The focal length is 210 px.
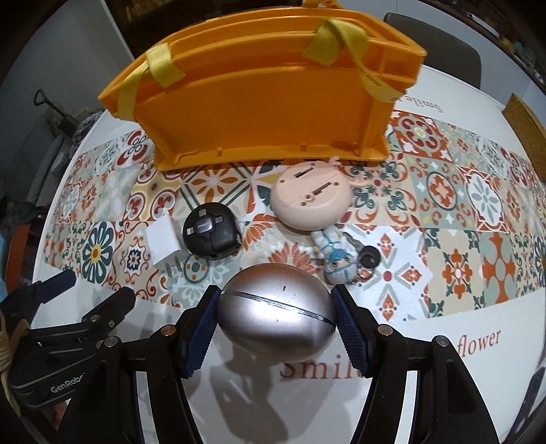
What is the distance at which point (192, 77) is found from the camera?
4.74 inches

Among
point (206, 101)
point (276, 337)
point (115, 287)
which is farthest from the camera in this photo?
point (115, 287)

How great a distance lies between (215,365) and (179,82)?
9.65 inches

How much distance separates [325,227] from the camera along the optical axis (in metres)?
0.175

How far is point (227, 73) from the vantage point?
0.121 metres

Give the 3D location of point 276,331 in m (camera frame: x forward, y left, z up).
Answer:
(0.090, 0.000, -0.044)

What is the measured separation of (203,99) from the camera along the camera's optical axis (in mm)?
146

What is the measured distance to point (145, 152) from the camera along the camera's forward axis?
0.899 ft

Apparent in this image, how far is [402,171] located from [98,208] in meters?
0.442

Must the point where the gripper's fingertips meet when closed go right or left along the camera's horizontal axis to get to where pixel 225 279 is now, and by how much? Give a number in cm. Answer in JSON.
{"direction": "left", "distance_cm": 4.8}

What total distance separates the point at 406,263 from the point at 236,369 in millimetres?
185

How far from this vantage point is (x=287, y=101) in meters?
0.153

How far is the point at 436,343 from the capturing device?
59 millimetres

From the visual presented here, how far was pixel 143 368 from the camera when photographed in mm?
59

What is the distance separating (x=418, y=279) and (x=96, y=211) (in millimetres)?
446

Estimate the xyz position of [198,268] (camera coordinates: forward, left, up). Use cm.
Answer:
(19.5, 7.7, -3.3)

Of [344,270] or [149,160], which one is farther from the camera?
[149,160]

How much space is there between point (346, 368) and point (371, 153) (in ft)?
0.695

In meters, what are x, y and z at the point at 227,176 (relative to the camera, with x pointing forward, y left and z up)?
(0.229, 0.056, 0.067)

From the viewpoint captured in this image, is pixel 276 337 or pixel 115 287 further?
pixel 115 287

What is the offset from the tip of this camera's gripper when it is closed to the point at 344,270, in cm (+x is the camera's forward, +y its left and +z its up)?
(2.4, -5.1, 1.0)

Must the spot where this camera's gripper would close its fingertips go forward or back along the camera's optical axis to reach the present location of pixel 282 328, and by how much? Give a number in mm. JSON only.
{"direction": "back", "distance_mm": 39}

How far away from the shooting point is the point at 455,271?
16.0 centimetres

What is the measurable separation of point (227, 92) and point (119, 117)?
114mm

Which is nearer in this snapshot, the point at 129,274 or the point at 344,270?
the point at 344,270

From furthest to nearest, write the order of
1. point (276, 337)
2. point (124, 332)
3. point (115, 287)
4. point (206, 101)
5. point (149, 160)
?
point (149, 160)
point (115, 287)
point (124, 332)
point (206, 101)
point (276, 337)

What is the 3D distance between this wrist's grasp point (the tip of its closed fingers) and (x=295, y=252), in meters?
0.066
